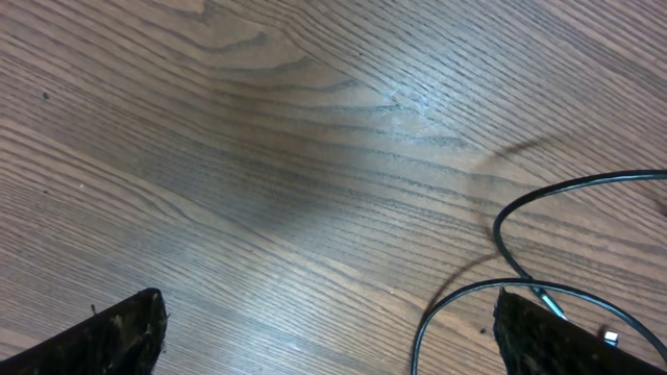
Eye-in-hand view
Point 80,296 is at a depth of 25 centimetres.
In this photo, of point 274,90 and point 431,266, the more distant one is point 431,266.
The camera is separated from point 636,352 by 28 centimetres.
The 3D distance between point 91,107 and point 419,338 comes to 29 centimetres.
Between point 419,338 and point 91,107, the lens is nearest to point 91,107.
